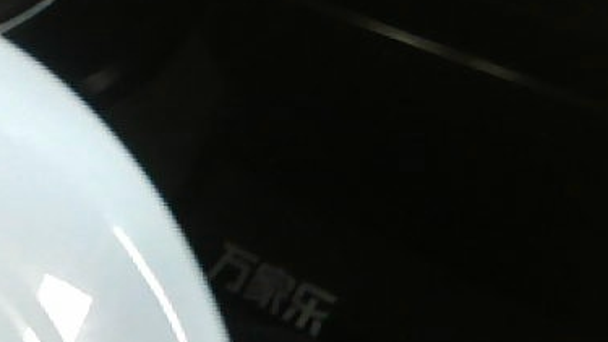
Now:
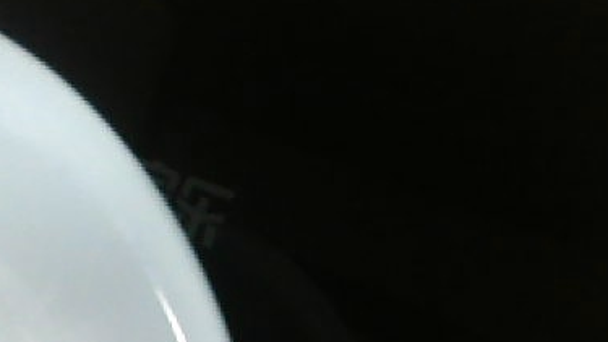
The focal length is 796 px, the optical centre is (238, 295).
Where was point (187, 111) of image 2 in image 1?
[296, 226]
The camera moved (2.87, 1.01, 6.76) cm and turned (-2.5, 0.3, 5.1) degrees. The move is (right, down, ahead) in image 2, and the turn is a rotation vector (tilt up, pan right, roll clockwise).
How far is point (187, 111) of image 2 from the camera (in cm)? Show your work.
In image 1: (296, 226)
Lens distortion: small
Corrected for the turn = (296, 226) rotated by (2.5, -0.3, -5.1) degrees = (284, 186)
Shift in x = 284 - 187 = 97 px
Pixels from centre = 284 - 238 = 46 px
Depth = (focal length * move right - pixels from centre * move ahead) / shift = (796 * 2.87 - 46 * 6.76) / 97 = (2284.52 - 310.96) / 97 = 1973.56 / 97 = 20.3 cm
